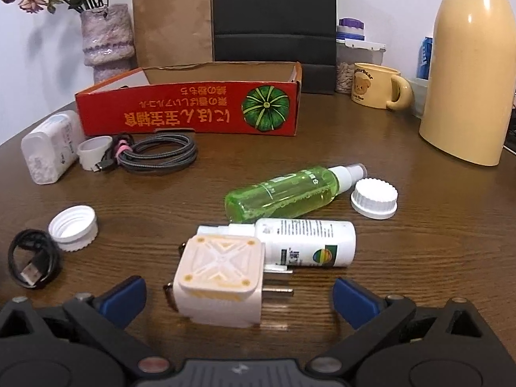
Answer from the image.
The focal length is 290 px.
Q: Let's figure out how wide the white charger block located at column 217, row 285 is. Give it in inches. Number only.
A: 1.7
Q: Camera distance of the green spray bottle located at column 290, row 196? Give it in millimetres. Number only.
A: 200
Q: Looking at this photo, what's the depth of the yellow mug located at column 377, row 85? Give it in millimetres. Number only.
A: 465
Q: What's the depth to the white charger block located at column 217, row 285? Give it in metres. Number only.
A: 0.131
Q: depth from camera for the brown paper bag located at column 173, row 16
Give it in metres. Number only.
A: 0.555
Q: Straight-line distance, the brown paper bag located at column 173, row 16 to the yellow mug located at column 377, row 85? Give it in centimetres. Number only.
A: 46.9
